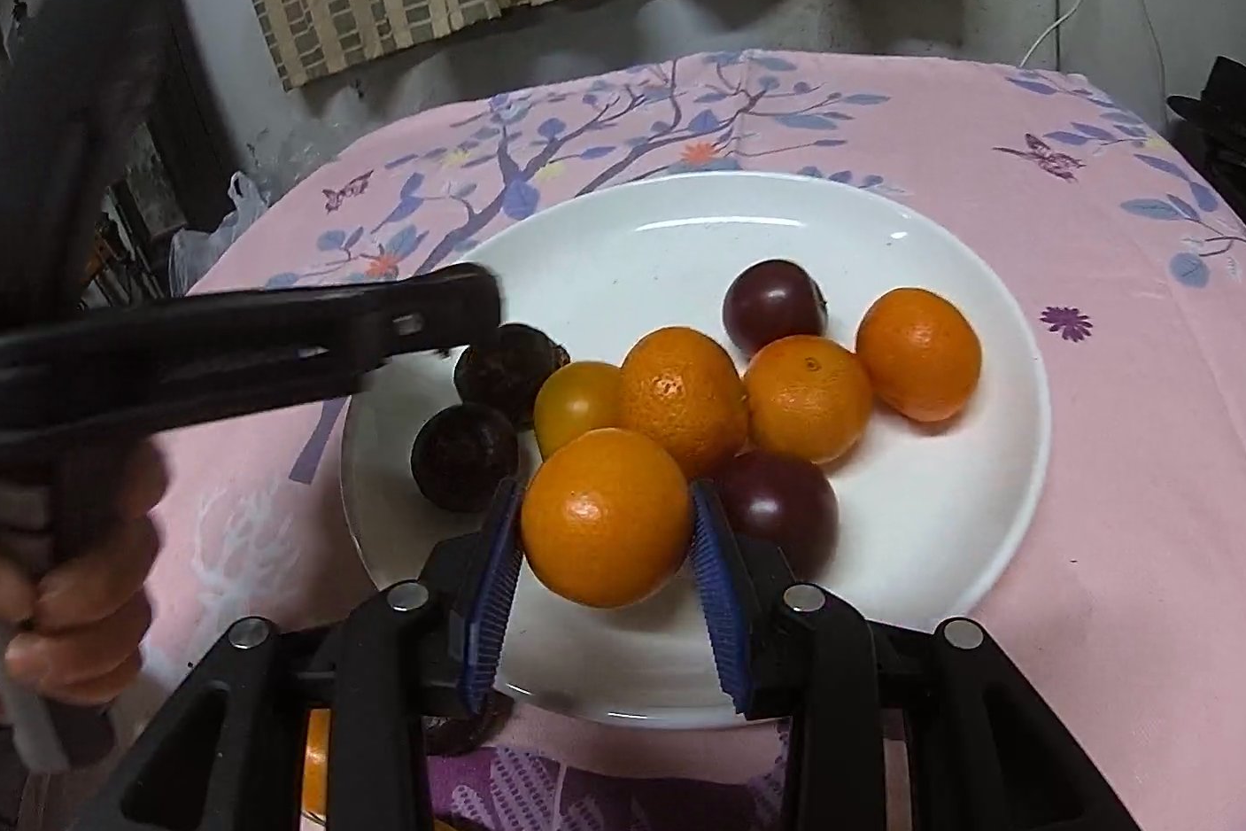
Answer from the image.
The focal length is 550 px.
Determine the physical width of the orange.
About 1.5 inches across.
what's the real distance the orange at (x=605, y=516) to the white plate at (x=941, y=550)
It's about 3.9 inches.
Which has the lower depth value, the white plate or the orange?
The nearer one is the orange.
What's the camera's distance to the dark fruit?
It's about 4.7 inches away.
